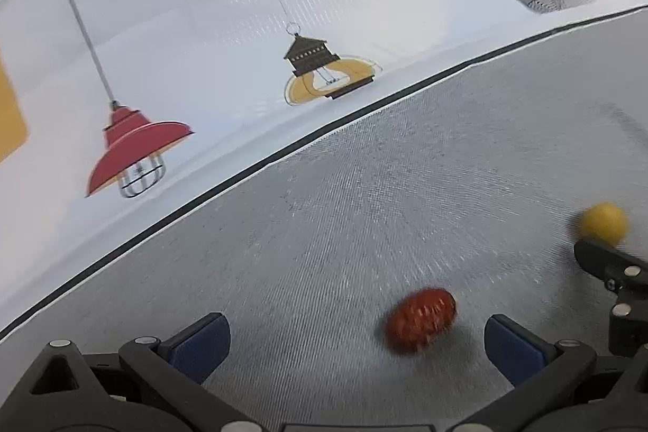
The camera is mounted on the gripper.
- Width of the red fruit @ (425,313) please.
[A] 5 mm [B] 10 mm [C] 21 mm
- C
- What's the real length of the red fruit @ (425,313), longest dimension?
[A] 34 mm [B] 23 mm [C] 49 mm
- A
- How far off is the small yellow fruit @ (604,220) from whoever took this picture?
[A] 251 mm [B] 177 mm
- B
